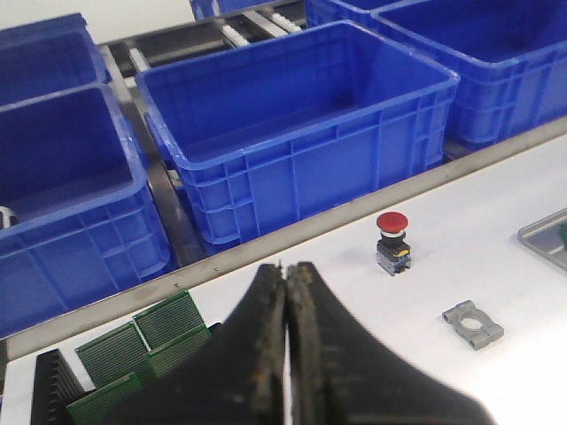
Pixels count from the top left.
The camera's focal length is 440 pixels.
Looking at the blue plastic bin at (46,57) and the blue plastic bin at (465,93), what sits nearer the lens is the blue plastic bin at (465,93).
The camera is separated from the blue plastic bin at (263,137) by 802 millimeters.
